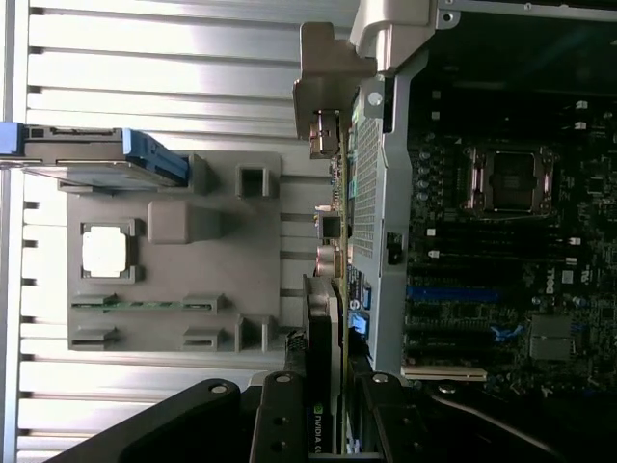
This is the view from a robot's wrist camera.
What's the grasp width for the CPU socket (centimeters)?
8.6

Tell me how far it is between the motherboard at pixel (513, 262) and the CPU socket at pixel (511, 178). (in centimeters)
8.6

